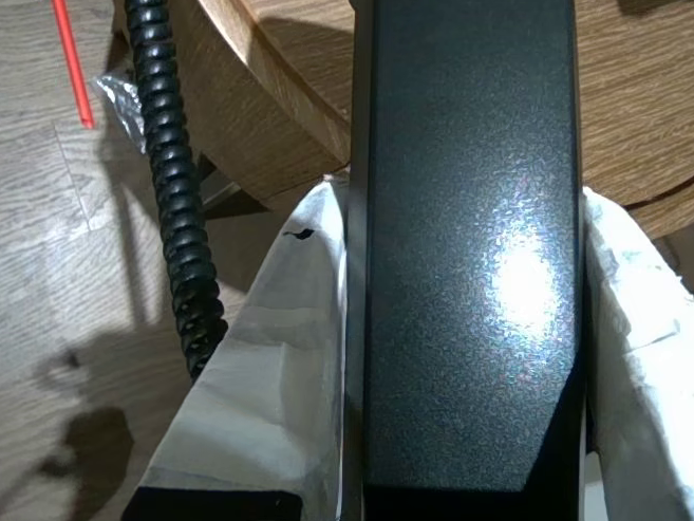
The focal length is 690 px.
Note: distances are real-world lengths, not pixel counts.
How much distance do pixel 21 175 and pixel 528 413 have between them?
2.674 ft

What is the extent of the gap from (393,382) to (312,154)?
8.58 inches

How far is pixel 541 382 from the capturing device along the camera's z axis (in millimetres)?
91

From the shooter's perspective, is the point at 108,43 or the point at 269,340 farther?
the point at 108,43

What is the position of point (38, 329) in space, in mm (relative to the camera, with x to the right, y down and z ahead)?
(-346, 76, 796)

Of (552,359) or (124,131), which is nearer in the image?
(552,359)

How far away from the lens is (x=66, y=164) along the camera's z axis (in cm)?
81.2

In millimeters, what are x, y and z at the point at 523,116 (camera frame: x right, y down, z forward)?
(27, -22, 101)

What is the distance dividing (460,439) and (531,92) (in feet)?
0.170

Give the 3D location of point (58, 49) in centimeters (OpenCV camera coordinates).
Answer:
(-33.6, -24.8, 81.6)

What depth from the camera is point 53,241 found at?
0.805 metres

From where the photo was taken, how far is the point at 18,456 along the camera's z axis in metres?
0.785

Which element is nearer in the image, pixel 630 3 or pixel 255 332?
pixel 255 332

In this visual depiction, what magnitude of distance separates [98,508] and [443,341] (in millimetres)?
822

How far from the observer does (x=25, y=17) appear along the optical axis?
80.5 cm

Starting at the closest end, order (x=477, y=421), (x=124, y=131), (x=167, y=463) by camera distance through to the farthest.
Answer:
(x=167, y=463) → (x=477, y=421) → (x=124, y=131)

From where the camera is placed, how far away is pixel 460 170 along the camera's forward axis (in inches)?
3.92

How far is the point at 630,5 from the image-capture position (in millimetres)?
346

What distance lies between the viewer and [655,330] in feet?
0.265

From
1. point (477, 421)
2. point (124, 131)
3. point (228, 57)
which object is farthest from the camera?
point (124, 131)

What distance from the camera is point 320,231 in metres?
0.103

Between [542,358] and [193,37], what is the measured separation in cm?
25.3

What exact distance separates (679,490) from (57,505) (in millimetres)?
854
